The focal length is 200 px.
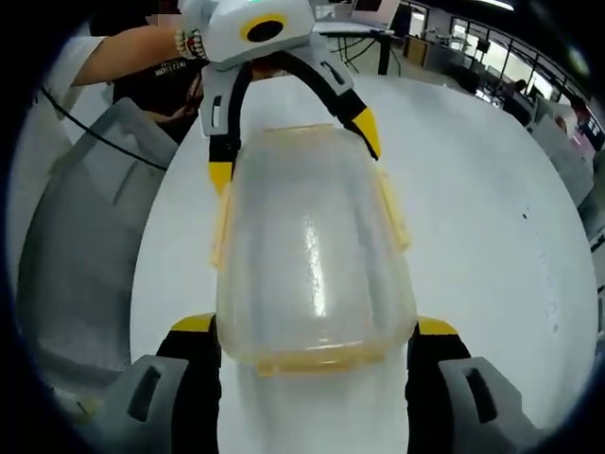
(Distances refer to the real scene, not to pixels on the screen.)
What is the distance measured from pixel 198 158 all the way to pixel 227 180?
0.18 metres

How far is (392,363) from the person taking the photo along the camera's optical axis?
13.1 centimetres

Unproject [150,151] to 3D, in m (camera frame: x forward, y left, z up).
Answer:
(0.243, 0.274, 0.135)

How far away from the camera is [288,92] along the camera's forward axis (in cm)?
35.9

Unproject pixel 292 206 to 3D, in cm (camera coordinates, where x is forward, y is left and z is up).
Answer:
(11.1, 1.0, 1.3)

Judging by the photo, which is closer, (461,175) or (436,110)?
(461,175)

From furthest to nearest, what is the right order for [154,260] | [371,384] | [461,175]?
1. [461,175]
2. [154,260]
3. [371,384]

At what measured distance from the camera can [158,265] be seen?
183mm

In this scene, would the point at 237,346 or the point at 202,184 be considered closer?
the point at 237,346

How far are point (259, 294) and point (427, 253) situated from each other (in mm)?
165

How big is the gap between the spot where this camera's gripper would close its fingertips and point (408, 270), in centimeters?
9.2

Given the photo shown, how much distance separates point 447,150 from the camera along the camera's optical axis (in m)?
0.25

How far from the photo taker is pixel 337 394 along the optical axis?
12.2 cm

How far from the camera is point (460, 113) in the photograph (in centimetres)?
32.9

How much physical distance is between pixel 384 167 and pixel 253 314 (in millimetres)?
222

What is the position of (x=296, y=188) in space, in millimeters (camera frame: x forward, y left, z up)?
(118, 8, 25)

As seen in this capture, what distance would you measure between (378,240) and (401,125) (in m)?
0.29

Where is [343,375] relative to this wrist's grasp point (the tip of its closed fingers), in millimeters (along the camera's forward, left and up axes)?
(2, -16, -63)

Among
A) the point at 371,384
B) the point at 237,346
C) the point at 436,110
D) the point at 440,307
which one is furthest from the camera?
the point at 436,110

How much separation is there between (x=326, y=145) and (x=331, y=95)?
47 mm

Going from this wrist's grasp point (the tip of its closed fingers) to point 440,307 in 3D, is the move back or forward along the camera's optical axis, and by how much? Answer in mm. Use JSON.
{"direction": "forward", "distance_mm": 21}

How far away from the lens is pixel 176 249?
19.2cm

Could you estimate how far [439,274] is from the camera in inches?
6.44

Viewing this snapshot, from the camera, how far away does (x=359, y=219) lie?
10.4cm

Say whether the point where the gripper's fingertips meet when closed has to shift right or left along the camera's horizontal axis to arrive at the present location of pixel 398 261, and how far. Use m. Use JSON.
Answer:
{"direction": "right", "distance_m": 0.034}

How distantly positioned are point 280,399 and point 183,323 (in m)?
0.11
